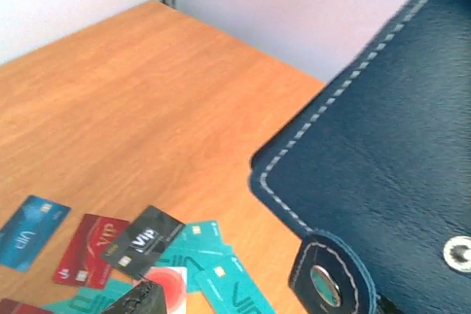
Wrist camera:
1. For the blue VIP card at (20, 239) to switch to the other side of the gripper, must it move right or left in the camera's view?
right
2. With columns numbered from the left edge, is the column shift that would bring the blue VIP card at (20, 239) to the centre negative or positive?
positive
